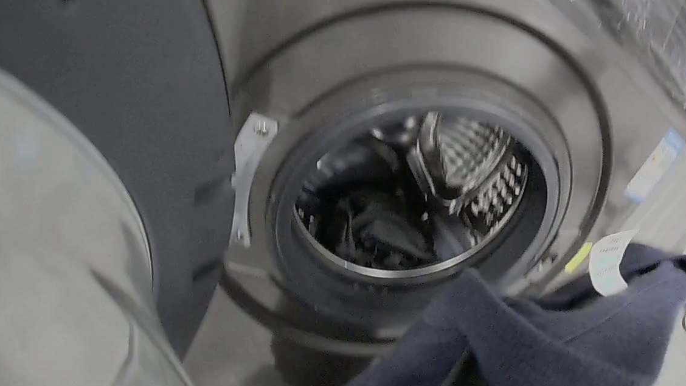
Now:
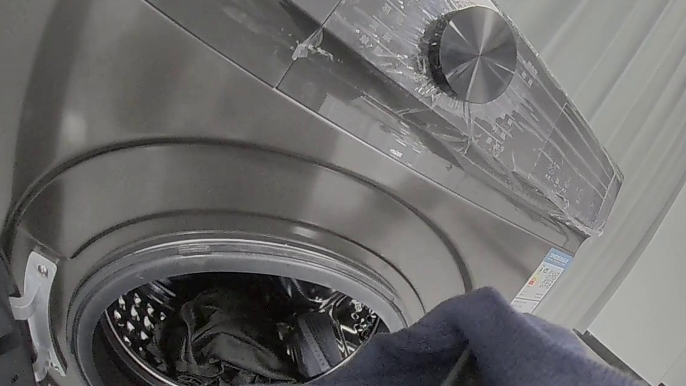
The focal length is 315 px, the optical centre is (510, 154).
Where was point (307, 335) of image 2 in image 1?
[442, 226]
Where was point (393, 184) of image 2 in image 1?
[571, 47]
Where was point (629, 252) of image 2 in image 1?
out of view
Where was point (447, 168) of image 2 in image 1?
[607, 38]
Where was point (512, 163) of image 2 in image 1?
[651, 39]
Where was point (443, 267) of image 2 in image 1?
[592, 129]
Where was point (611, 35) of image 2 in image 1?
out of view
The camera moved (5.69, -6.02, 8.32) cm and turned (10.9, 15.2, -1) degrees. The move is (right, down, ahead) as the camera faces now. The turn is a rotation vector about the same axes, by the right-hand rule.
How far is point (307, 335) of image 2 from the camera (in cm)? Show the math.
Same point in image 1: (442, 226)
Lens distortion: too large to triangulate
Depth ≈ 43.0 cm
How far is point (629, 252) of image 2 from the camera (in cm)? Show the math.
Same point in image 1: out of view, so can't triangulate
Depth ≈ 225.1 cm
